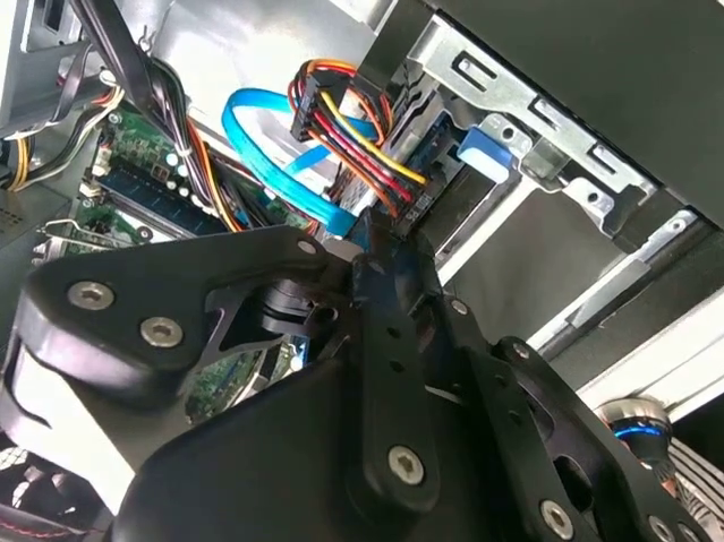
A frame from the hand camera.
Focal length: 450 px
Prompt: From the point at (271,263), how far is the point at (47,498) in centimetres? Return JSON.
Response: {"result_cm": 32.6}

Prompt: Along the viewing direction, how far away is the point at (47,498) in centimetres? Return JSON.
Response: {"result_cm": 30.7}

Prompt: how far between the point at (488,437) and the point at (280,476)
In centimetres, please. Return JSON.
Response: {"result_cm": 3.9}

Prompt: is the point at (662,516) behind the point at (429,361) depth-wise
Return JSON.
Response: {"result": false}

